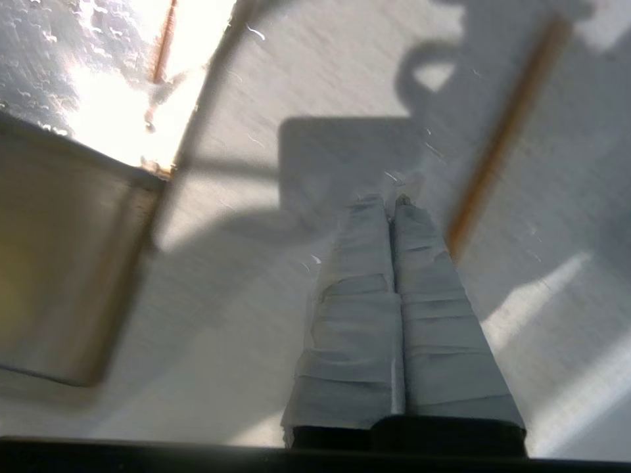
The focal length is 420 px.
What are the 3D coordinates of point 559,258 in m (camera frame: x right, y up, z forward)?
(0.099, -0.009, 0.166)

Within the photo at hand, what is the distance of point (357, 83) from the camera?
13.9 centimetres

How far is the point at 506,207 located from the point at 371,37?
0.081m

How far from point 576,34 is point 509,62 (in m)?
0.022

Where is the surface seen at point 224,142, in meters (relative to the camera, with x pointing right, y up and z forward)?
(-0.031, 0.033, 0.150)

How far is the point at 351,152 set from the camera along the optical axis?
0.150 m

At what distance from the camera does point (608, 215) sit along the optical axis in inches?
6.20

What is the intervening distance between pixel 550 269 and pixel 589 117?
0.200ft

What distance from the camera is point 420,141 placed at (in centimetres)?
14.8

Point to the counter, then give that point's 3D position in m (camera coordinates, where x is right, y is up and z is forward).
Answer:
(330, 85), at (0.005, 0.050, 0.140)

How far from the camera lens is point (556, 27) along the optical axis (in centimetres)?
13.0

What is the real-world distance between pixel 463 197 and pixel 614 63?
65mm

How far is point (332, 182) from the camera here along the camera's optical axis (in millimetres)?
156

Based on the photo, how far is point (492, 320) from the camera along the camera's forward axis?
17.9 centimetres

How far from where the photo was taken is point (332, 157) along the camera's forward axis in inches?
5.97
